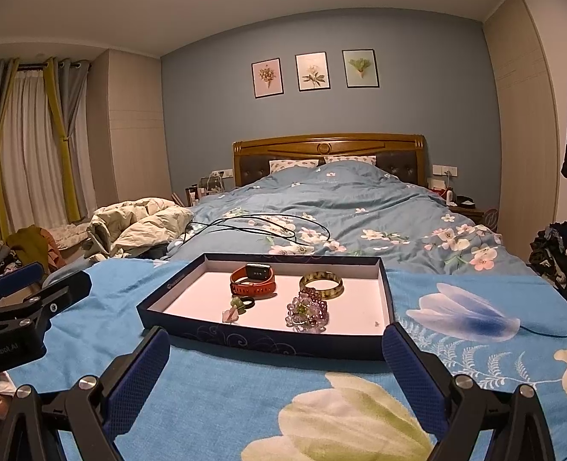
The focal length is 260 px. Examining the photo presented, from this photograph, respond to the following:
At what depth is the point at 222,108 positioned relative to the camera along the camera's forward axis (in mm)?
2522

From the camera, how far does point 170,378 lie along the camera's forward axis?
8.11 inches

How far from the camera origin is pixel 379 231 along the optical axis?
961 mm

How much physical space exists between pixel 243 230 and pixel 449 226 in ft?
2.425

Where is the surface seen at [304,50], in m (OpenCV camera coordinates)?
(0.218, -1.755, 2.096)

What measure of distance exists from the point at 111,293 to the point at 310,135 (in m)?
2.240

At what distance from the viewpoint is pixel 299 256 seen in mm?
407

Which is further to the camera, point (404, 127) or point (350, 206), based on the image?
point (404, 127)

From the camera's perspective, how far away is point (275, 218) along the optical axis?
97.0 cm

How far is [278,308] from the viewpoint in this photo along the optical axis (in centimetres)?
32.2

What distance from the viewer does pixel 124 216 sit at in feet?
2.898

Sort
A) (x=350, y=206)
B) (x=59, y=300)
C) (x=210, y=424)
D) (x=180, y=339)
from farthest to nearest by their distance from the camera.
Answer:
(x=350, y=206) > (x=180, y=339) > (x=210, y=424) > (x=59, y=300)

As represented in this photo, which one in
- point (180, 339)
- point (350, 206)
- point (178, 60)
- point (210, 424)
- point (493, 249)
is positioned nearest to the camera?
point (210, 424)

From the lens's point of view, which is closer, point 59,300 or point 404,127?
point 59,300

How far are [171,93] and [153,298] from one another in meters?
3.131

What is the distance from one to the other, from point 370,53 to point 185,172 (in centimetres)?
237.2

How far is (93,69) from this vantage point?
1866 millimetres

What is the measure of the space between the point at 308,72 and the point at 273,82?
35.7cm

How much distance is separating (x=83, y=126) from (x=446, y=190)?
360.4cm

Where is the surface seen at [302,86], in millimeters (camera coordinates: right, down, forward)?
(186, -1381, 2224)

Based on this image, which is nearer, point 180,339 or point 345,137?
point 180,339

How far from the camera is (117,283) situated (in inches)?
16.09

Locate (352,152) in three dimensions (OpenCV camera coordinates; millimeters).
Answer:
(606, -700, 2200)
